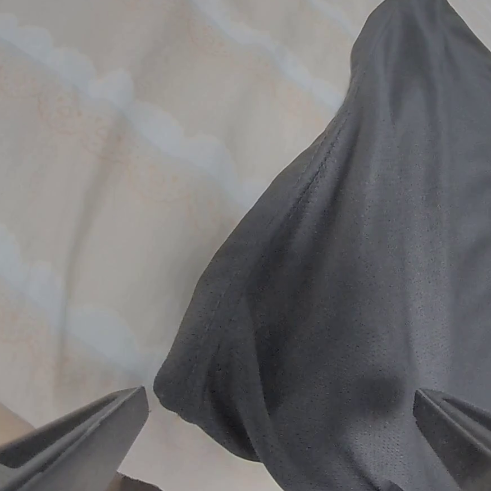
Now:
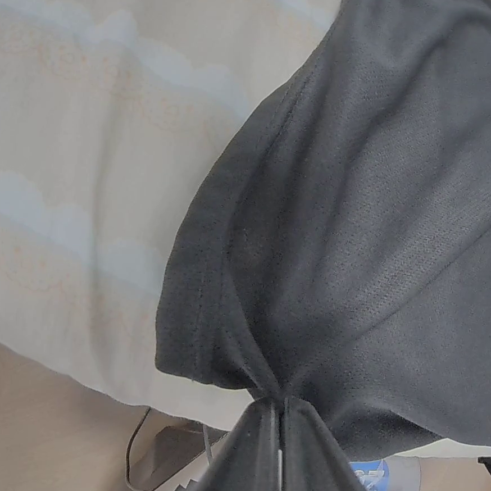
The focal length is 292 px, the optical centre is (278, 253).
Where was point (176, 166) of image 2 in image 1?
[154, 238]
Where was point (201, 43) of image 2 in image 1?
[197, 111]
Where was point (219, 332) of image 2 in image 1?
moved
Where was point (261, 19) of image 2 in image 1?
[260, 90]
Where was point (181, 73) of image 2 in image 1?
[172, 141]
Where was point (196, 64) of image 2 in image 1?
[188, 133]
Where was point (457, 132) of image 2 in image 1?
[449, 214]
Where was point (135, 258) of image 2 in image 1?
[103, 325]
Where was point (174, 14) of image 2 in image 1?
[174, 78]
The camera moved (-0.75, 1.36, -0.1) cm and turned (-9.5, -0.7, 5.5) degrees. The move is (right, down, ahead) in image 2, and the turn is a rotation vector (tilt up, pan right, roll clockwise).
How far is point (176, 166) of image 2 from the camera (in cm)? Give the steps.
In image 1: (154, 238)
Lens distortion: too large to triangulate
Depth by eye ≈ 9.9 cm
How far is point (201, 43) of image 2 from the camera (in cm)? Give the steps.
In image 1: (197, 111)
Lens distortion: too large to triangulate
Depth by eye ≈ 10.4 cm
